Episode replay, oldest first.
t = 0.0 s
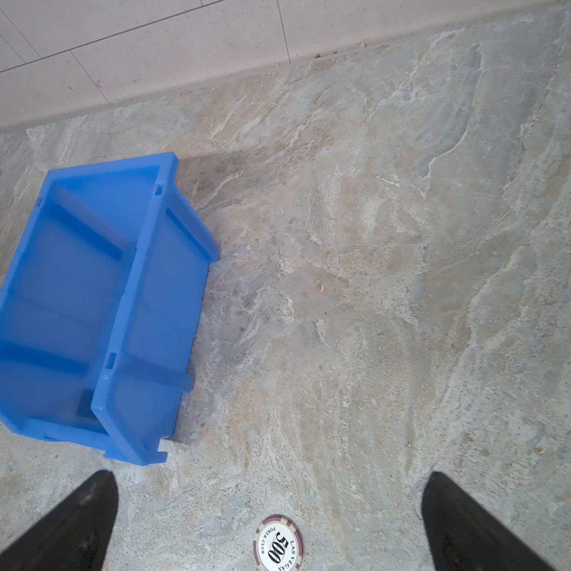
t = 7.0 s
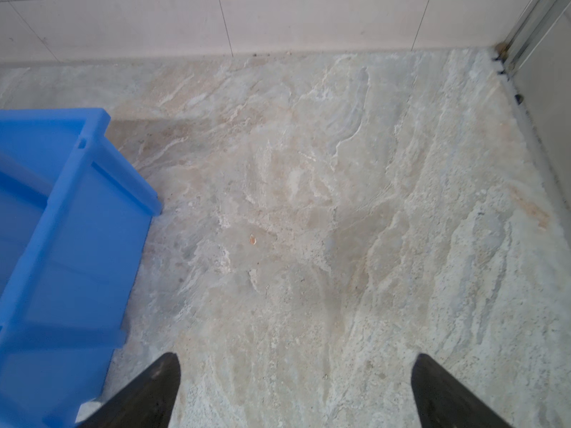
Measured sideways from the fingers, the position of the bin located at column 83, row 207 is 18.1 centimetres left.
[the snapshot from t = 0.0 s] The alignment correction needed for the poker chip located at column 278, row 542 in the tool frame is 0.6 centimetres right and 19.0 centimetres down.
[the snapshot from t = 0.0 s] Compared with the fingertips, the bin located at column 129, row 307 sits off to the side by 10.6 centimetres left.
